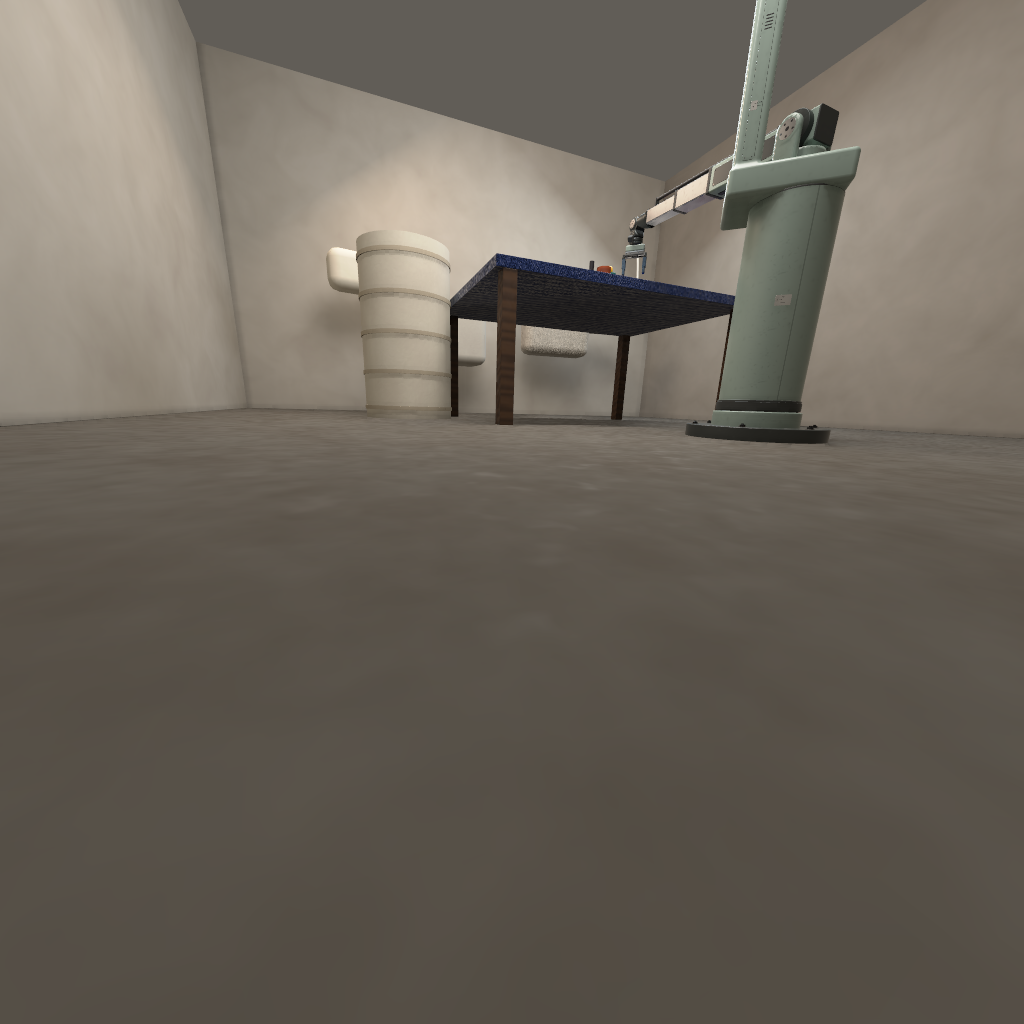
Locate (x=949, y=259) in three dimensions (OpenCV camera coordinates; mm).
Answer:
(2704, -1560, 2431)

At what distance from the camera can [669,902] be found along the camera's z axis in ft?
0.261

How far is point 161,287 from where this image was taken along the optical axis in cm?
204.0

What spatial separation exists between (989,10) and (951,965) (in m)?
4.461

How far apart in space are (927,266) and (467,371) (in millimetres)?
3560

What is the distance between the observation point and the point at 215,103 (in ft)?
9.848

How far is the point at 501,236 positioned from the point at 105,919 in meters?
4.848

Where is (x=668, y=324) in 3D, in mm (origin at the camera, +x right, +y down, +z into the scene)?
(1126, -1349, 2830)

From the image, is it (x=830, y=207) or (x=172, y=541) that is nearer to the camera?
(x=172, y=541)

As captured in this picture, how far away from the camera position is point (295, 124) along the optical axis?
3199mm

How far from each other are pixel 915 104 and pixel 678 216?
2.061 m

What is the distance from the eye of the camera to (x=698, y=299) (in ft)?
7.129

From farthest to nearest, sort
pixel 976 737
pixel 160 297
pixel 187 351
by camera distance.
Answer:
pixel 187 351 > pixel 160 297 > pixel 976 737

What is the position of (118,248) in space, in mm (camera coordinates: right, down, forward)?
(-1668, -1117, 1668)

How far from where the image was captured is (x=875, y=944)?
74mm

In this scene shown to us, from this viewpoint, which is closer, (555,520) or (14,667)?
(14,667)

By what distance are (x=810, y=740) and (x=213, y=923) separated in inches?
6.09

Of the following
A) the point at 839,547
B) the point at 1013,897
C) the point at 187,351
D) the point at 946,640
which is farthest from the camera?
the point at 187,351

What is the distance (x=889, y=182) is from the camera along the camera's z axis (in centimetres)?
266.8

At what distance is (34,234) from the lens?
1.211 metres

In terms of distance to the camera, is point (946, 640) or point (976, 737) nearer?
point (976, 737)

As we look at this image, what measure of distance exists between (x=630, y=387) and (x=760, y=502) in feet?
16.307

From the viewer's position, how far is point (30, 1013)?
0.206 feet
